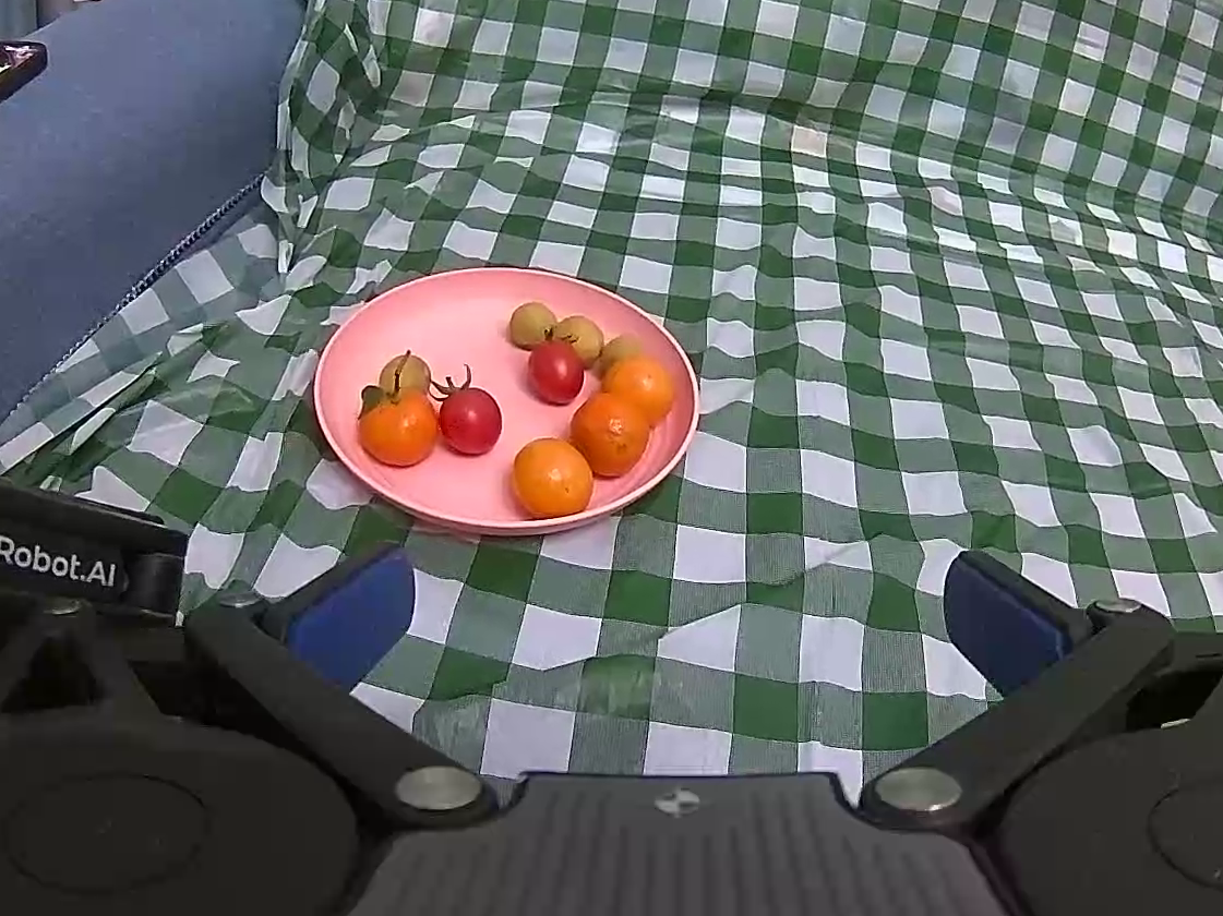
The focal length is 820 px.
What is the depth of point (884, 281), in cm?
57.8
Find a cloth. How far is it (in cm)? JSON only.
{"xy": [1080, 204], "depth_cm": 73.2}
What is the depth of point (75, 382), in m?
0.339
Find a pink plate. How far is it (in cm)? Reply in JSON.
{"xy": [450, 317], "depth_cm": 46.8}
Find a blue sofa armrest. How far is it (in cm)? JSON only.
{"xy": [37, 165], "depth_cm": 31.8}
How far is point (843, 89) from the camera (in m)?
0.702
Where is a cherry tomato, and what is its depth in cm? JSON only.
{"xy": [468, 411], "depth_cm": 38.6}
